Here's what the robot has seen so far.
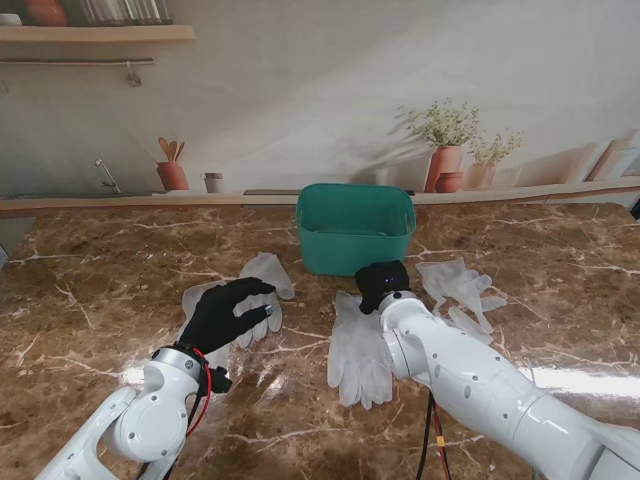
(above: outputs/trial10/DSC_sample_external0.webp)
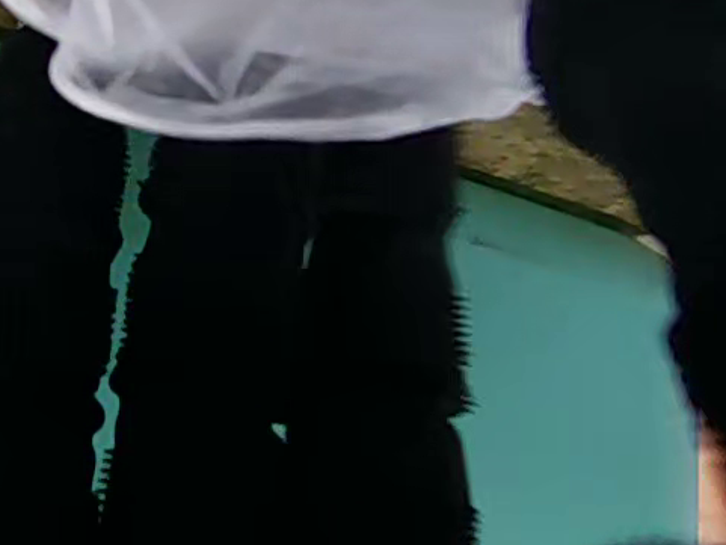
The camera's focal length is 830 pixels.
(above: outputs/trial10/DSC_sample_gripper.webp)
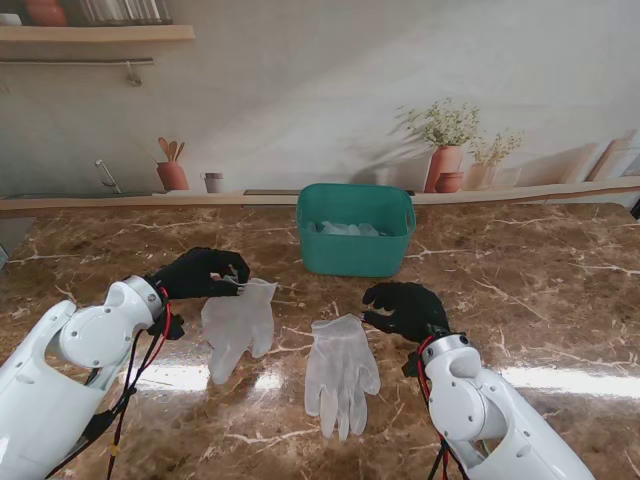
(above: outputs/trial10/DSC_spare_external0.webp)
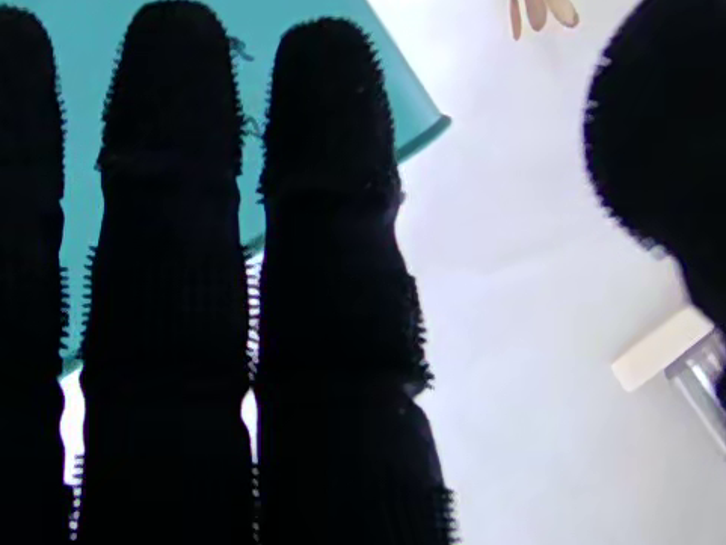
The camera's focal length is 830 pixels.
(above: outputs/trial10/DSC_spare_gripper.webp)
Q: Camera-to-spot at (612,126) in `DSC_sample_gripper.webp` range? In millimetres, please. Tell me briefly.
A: Estimated at 74mm.
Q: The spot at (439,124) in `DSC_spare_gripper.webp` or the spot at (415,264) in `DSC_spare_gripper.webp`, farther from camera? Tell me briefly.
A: The spot at (415,264) in `DSC_spare_gripper.webp`.
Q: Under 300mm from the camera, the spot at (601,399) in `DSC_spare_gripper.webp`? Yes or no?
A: no
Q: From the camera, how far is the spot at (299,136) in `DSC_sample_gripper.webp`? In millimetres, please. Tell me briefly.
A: The depth is 101mm.
